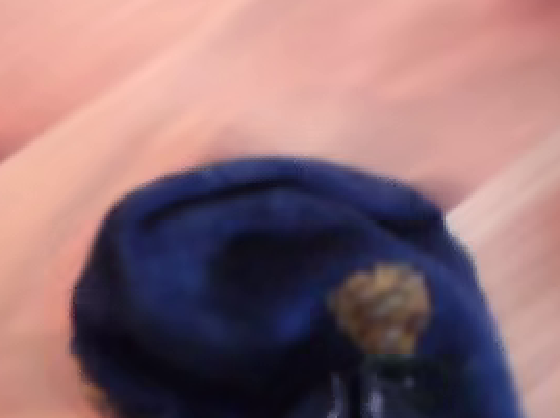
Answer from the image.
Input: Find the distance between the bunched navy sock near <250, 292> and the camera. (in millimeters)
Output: 124
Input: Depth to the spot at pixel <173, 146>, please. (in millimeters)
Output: 144
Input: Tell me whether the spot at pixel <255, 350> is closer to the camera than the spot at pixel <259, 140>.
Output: yes
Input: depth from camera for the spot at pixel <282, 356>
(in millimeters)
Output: 122
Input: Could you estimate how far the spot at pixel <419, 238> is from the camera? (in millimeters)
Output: 139
